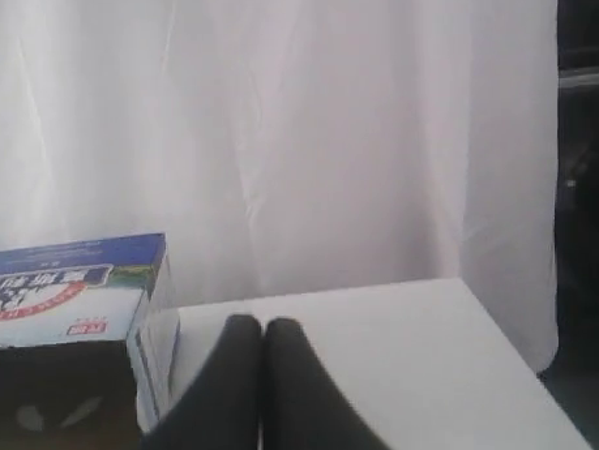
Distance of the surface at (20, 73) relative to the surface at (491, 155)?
64.0 cm

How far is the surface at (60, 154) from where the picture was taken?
82.4 cm

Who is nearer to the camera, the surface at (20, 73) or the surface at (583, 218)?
the surface at (20, 73)

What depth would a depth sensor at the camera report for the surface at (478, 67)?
86.4 cm

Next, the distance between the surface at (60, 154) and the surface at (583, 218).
125.6 cm

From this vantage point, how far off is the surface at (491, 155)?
92.0 cm

